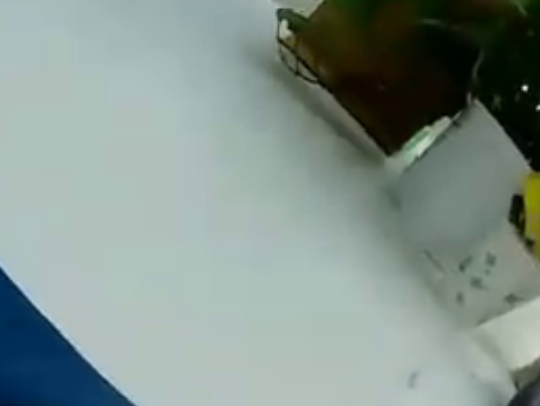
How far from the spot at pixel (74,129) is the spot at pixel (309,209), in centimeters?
15.6 centimeters
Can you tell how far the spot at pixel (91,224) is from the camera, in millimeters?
155 millimeters
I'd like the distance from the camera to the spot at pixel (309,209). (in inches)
11.2 inches
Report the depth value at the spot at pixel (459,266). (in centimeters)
35.0 centimeters
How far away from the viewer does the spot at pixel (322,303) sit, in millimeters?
224 millimeters
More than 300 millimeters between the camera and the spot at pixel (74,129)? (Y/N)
N
